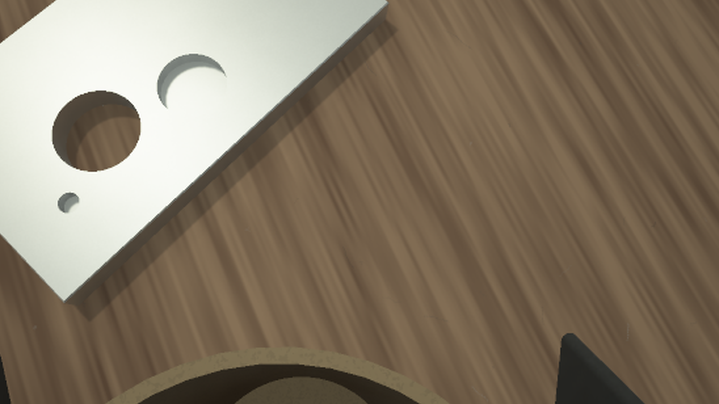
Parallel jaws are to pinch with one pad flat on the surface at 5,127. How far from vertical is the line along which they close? roughly 0°
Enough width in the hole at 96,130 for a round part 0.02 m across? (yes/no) yes
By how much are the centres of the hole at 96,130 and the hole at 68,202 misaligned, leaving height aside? roughly 0.03 m
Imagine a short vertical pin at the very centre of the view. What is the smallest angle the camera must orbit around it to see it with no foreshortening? roughly 73°
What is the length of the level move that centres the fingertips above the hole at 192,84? roughly 0.11 m
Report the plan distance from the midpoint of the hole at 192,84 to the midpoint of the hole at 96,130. roughly 0.04 m
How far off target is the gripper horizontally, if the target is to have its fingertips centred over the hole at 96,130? roughly 0.11 m
